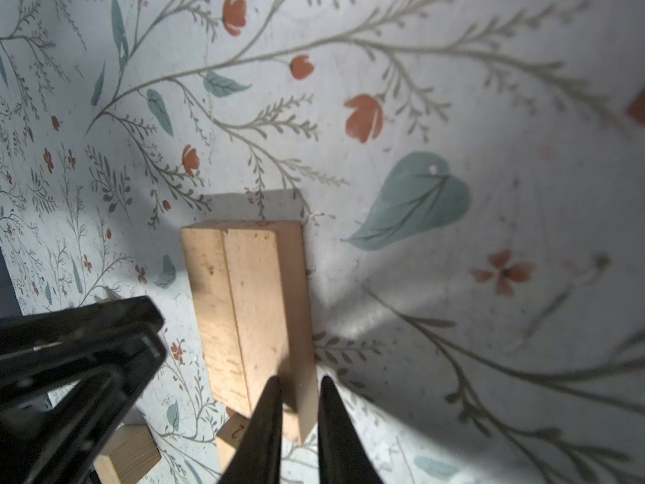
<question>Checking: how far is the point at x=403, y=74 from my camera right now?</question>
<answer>6.7 centimetres.</answer>
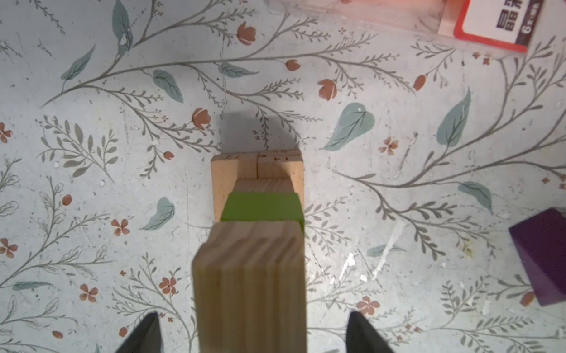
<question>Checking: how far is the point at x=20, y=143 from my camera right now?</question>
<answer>17.9 centimetres.</answer>
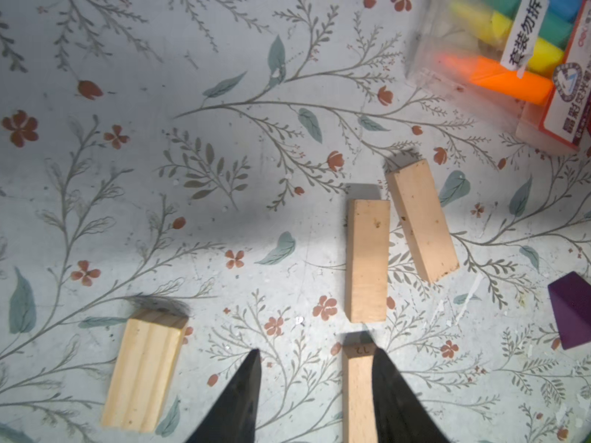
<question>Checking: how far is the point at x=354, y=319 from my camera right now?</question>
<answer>15.9 centimetres.</answer>
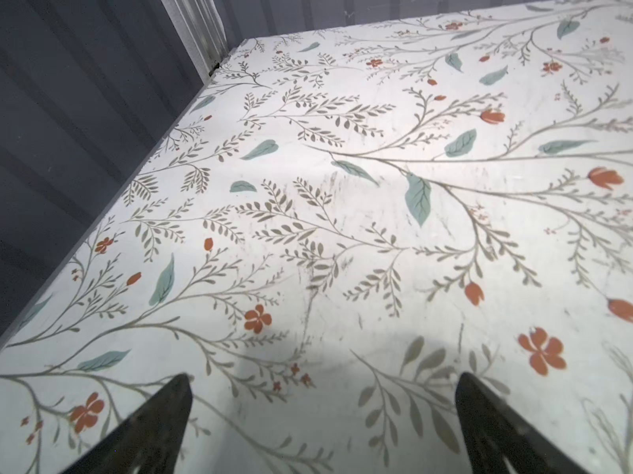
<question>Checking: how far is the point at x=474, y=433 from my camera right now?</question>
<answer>8.3 centimetres.</answer>
